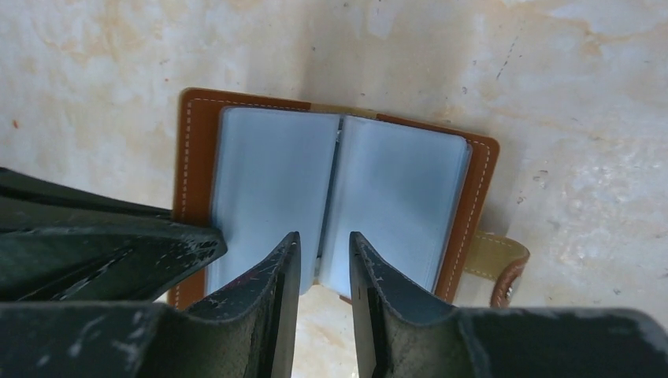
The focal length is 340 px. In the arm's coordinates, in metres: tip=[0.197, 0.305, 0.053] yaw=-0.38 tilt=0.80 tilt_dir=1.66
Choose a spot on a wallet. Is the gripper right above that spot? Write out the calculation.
Wallet: at (325, 171)
Going straight down, the gripper lands at: (345, 224)
Error right in the image: about -0.009 m
Error up in the image: about 0.028 m
Image right, in the arm's axes = (cos(yaw), sin(yaw)) = (cos(-0.38), sin(-0.38)) = (0.929, -0.371)
Image up, in the arm's axes = (-sin(yaw), cos(yaw)) = (0.371, 0.929)
Move = error right * image right + error up * image up = -0.009 * (0.929, -0.371) + 0.028 * (0.371, 0.929) = (0.002, 0.029) m
Goal = tip + move = (0.197, 0.305) + (0.002, 0.029) = (0.199, 0.334) m
Distance to move = sqrt(0.002^2 + 0.029^2) = 0.029 m
Lined up (within 0.02 m)? 0.029 >= 0.02, so no
